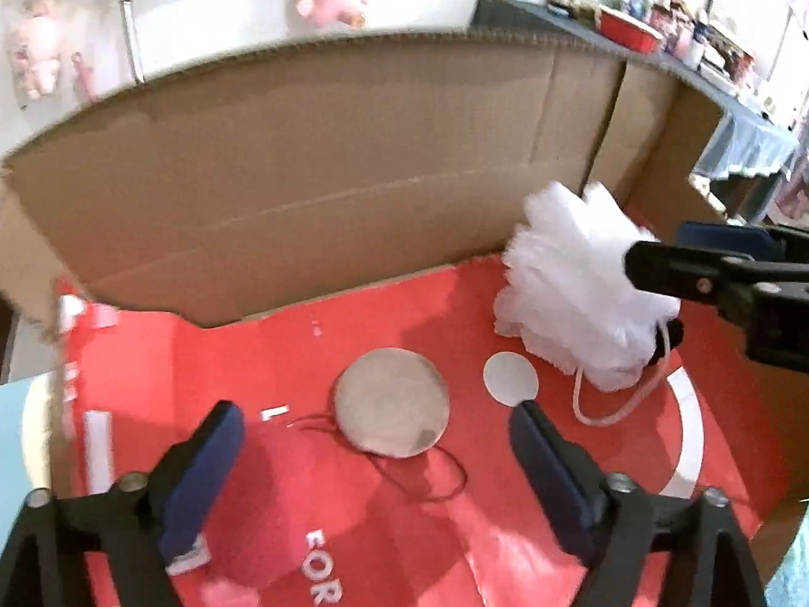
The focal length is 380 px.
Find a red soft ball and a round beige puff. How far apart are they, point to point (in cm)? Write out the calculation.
Red soft ball: pixel (283, 498), depth ≈ 15.5 cm
Round beige puff: pixel (392, 401), depth ≈ 17.2 cm
Difference across the image ≈ 6.7 cm
Depth difference = 17.2 - 15.5 = 1.7 cm
Distance = √(difference across the image² + depth difference²) = √(6.7² + 1.7²) = 6.9 cm
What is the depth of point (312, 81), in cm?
12.7
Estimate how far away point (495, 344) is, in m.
0.20
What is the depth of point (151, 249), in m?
0.16
